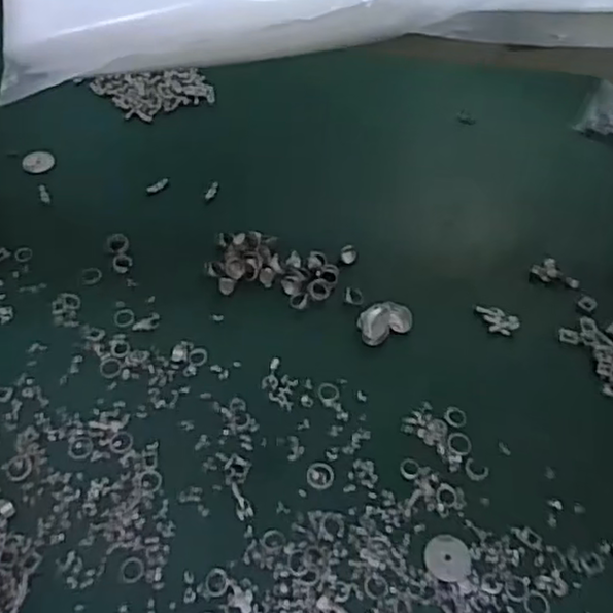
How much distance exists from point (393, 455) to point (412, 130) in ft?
1.81

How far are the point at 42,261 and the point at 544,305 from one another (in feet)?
2.03

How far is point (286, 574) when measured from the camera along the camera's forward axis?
2.249ft

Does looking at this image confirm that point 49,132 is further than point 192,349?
Yes

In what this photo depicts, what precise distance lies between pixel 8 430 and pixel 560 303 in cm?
64.5

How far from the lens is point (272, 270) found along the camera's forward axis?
882 mm

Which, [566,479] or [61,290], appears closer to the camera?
[566,479]

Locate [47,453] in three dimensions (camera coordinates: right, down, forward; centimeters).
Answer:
(-26.1, 14.6, 73.7)

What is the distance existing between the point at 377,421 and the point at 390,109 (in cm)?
52.8

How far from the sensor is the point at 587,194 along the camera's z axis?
90.8cm

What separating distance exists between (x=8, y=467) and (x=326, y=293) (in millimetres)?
393

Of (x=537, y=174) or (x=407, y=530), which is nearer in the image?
(x=407, y=530)

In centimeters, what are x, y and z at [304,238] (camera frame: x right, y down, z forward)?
(-0.3, -8.9, 91.8)

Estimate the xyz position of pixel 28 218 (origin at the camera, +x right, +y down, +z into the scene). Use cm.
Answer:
(-36.4, -11.5, 91.9)

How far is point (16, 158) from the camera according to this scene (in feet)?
3.26

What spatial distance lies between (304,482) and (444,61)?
2.226ft

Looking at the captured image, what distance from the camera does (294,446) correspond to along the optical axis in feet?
2.48

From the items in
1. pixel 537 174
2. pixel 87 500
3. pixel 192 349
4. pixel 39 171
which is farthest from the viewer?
pixel 537 174

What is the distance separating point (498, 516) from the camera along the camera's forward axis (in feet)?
2.39

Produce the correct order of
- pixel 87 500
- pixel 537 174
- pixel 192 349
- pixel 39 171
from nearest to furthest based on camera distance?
pixel 87 500 < pixel 192 349 < pixel 39 171 < pixel 537 174

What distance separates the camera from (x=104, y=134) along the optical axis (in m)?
1.03

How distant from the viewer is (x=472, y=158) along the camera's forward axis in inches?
43.90

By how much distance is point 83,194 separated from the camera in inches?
37.49
